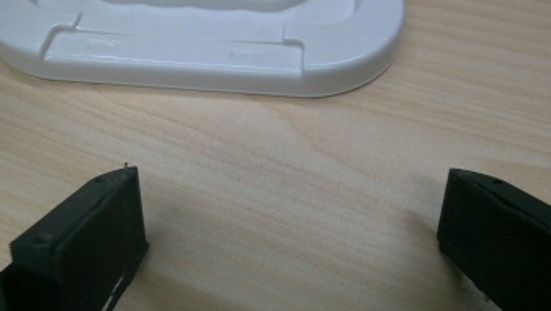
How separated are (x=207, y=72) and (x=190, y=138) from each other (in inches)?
0.93

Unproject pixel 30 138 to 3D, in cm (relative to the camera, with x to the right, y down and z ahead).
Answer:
(-8.5, -0.6, 11.3)

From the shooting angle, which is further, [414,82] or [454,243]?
[414,82]

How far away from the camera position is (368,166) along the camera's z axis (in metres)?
0.113

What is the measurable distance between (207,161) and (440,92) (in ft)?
0.291

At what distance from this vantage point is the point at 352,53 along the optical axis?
119mm

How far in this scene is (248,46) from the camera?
122 millimetres

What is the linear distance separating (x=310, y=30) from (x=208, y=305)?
9.7 cm

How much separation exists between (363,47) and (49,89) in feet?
0.383

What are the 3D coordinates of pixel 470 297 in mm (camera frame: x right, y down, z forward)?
(53, 39, 94)

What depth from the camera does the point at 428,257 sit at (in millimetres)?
99

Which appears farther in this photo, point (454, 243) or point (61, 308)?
point (454, 243)

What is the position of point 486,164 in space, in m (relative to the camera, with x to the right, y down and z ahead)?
(0.069, 0.003, 0.115)

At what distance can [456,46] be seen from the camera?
141mm

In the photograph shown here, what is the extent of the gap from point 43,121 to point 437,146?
5.43 inches

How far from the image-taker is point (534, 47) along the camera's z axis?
5.56 inches

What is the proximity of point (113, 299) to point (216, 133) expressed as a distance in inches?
2.32

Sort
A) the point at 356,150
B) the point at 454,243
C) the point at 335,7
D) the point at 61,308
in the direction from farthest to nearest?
1. the point at 335,7
2. the point at 356,150
3. the point at 454,243
4. the point at 61,308

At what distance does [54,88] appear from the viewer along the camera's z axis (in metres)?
0.124

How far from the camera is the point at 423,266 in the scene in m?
0.098

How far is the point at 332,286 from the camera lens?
3.70 inches

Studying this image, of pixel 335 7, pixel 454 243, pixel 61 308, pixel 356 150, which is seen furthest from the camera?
pixel 335 7

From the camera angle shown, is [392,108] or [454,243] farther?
[392,108]
